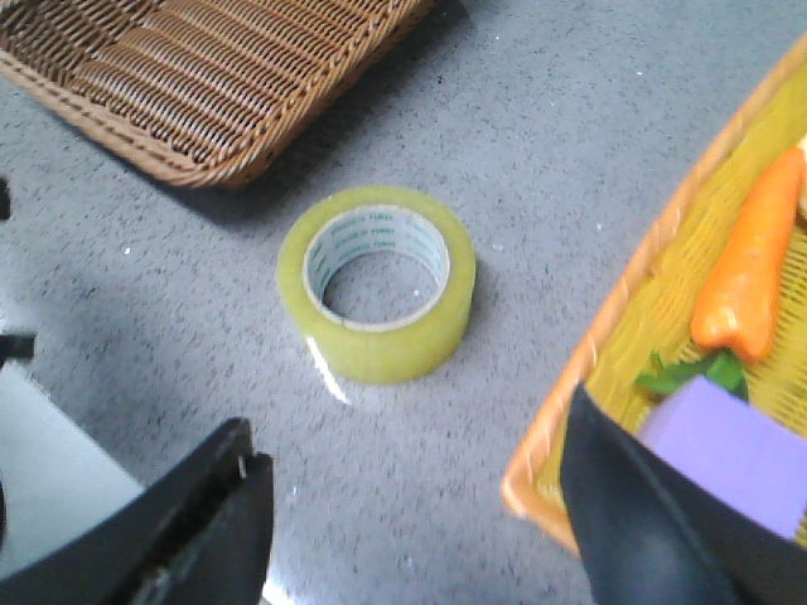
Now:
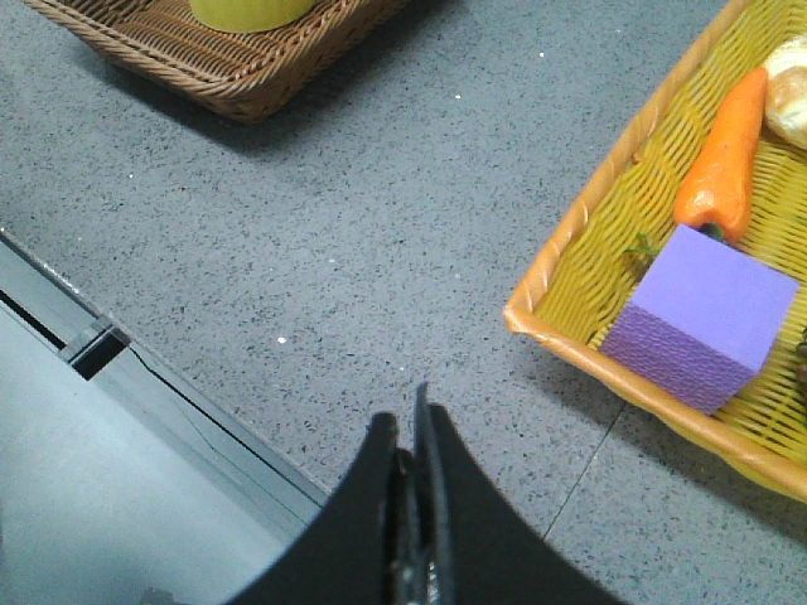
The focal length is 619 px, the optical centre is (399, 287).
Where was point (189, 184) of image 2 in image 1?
[166, 265]
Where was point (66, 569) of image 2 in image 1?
hidden
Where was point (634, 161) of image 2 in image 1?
[651, 275]
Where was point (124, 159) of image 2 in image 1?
[95, 232]
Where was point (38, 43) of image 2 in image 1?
[2, 81]
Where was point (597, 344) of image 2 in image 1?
hidden
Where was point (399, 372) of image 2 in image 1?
[389, 505]
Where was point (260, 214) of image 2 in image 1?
[242, 304]
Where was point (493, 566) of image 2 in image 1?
on the gripper
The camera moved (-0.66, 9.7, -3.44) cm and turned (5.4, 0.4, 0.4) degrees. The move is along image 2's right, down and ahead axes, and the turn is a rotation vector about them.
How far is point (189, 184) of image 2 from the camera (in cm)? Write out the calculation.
Match in image 1: (166, 265)
Lens distortion: small
Without the rotation = (166, 265) rotated by (-5.4, -0.4, -0.4) degrees = (161, 325)
Shift in y = 325 - 184 = 141 px
Pixels from centre = 325 - 287 = 38 px
Depth = (focal length × move down - pixels from centre × move ahead) / shift = (619 × 9.7 - 38 × (-3.44)) / 141 = (6004.3 - (-130.72)) / 141 = 6135.02 / 141 = 43.5 cm
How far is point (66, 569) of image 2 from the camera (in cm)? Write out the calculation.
Match in image 1: hidden, so can't triangulate
Estimated depth ≈ 104.8 cm
